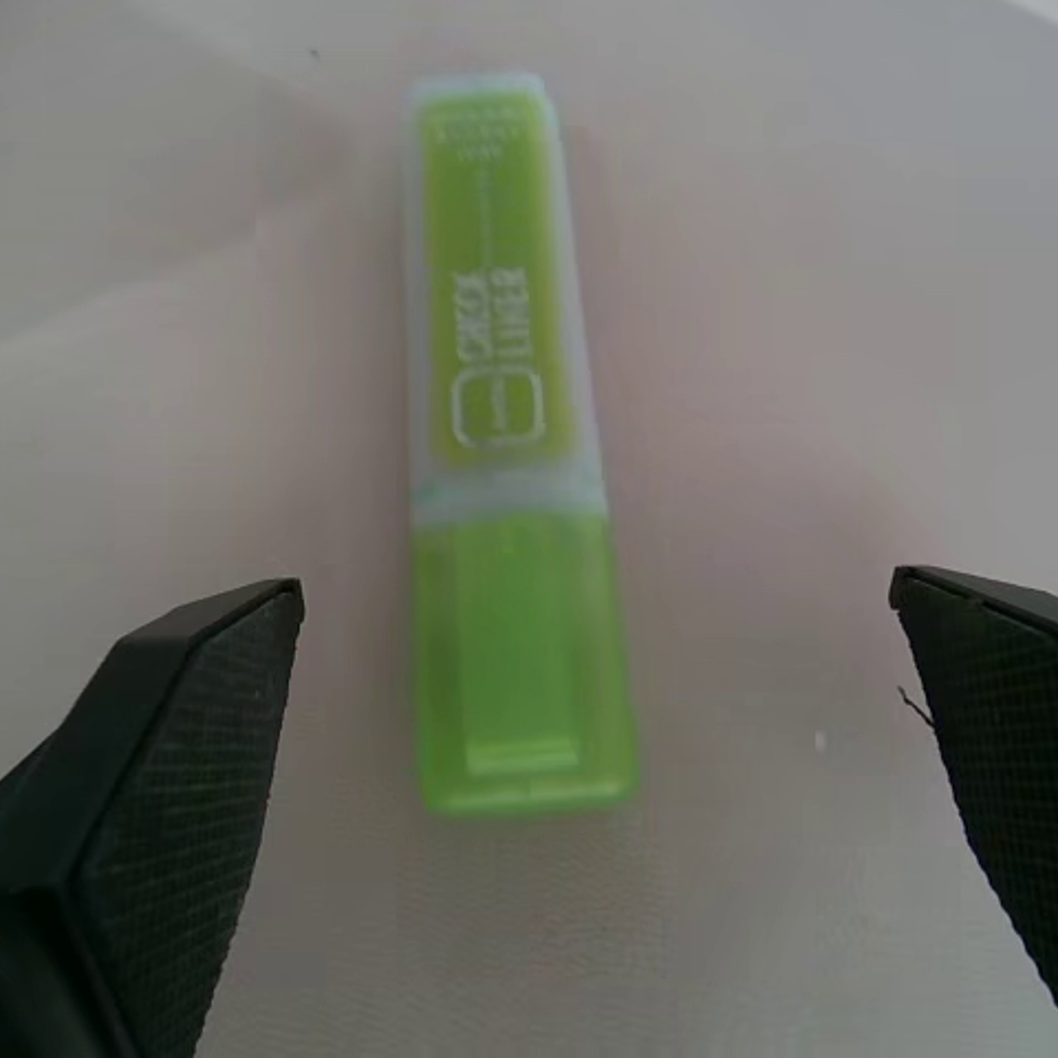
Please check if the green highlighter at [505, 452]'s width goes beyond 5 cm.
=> No.
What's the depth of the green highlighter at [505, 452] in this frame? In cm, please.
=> 11.5 cm.
